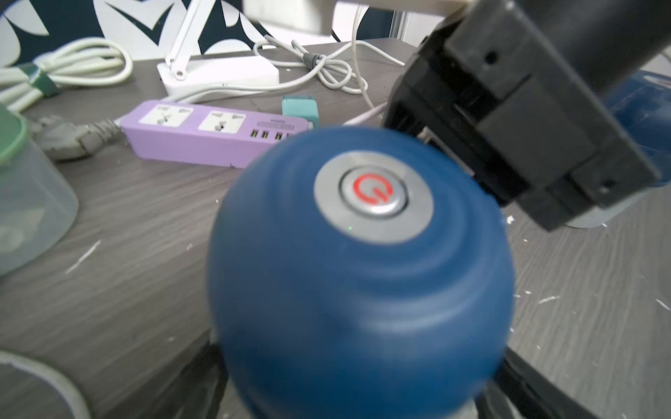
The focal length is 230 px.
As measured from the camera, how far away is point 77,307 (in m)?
0.131

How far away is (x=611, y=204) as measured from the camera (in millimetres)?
63

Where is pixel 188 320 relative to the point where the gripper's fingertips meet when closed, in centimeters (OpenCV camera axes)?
(-8.8, 1.3, 3.9)

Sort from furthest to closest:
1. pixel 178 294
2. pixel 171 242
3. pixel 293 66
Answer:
pixel 293 66, pixel 171 242, pixel 178 294

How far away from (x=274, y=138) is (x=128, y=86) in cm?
24.7

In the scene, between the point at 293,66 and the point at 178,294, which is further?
the point at 293,66

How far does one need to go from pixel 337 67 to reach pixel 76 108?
0.364 m

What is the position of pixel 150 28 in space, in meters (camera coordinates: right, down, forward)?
(-0.309, -0.261, 0.377)

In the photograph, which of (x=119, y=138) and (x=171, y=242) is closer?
(x=171, y=242)

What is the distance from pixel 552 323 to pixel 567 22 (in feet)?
0.592

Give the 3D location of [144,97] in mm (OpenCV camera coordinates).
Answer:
(-243, -121, 289)

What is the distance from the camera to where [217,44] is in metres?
0.441

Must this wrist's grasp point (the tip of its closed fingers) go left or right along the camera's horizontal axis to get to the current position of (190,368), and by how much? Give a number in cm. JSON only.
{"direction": "left", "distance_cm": 4.6}

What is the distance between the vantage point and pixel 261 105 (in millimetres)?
315

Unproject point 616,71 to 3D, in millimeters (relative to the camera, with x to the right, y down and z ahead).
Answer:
(78, -35, 66)

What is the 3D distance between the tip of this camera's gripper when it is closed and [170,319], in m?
0.106

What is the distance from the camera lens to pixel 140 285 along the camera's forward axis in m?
0.144

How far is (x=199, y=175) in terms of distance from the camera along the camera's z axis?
0.213 meters

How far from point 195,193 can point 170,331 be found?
0.105 metres

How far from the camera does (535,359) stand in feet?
0.478

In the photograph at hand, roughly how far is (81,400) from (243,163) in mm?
166

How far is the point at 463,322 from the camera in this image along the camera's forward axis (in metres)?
0.056

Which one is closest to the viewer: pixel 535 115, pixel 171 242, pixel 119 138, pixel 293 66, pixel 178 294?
pixel 535 115

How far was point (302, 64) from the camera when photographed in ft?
1.391

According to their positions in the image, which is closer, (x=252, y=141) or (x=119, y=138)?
(x=252, y=141)

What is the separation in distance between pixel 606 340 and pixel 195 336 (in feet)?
0.866

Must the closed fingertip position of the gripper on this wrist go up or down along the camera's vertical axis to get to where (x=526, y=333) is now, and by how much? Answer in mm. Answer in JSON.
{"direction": "down", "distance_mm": 32}
